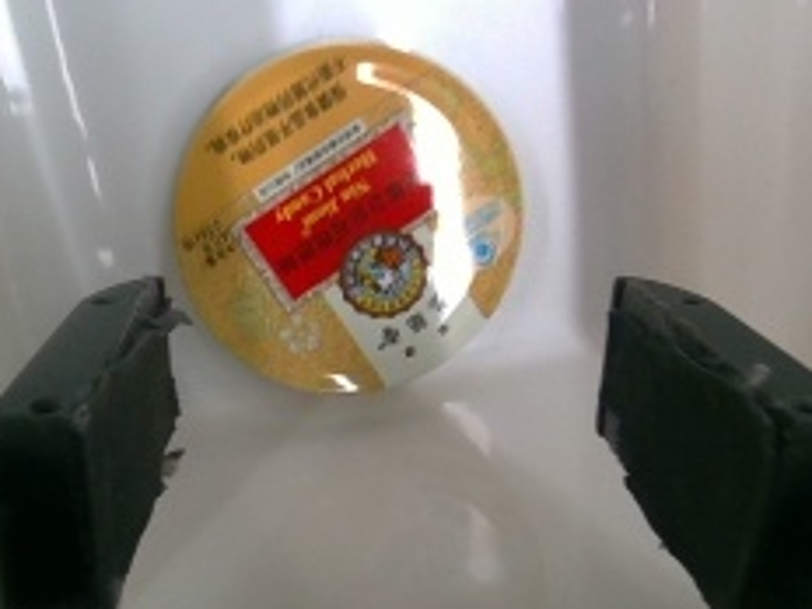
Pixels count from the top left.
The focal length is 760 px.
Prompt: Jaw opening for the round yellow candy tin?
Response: 6.6 cm

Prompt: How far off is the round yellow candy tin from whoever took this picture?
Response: 14.5 cm

